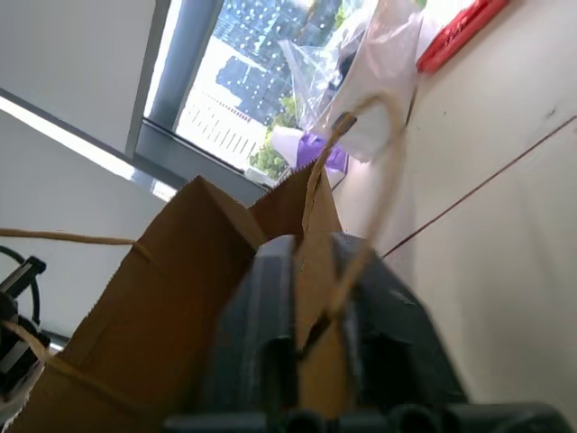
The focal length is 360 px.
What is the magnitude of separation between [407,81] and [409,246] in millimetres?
252

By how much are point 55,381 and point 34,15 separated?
1067 millimetres

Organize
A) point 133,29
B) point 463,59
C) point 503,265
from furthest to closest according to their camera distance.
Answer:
point 133,29, point 463,59, point 503,265

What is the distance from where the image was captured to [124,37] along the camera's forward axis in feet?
2.85

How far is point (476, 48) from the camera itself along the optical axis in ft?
1.12

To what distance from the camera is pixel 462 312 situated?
20.0 cm

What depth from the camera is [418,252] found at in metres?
0.27

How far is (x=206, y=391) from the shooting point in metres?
0.06

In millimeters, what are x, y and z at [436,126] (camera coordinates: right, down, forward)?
(144, -85, 335)

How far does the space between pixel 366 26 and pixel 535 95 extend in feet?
0.90

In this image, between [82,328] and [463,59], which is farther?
[463,59]

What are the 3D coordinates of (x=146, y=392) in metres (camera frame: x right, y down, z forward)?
(-0.054, 0.068, 0.138)

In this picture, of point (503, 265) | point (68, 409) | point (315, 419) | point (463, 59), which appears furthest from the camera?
point (463, 59)

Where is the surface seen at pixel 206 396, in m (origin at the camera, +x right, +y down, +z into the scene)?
(-0.013, 0.030, 0.060)

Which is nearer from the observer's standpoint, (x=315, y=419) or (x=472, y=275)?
(x=315, y=419)

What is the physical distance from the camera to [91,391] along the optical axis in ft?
0.40

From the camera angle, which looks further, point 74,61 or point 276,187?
point 74,61

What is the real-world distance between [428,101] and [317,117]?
150 millimetres

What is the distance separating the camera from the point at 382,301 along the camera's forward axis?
71mm

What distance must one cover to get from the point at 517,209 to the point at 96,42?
100.9 centimetres

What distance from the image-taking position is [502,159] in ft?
0.75

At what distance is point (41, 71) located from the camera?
946 mm
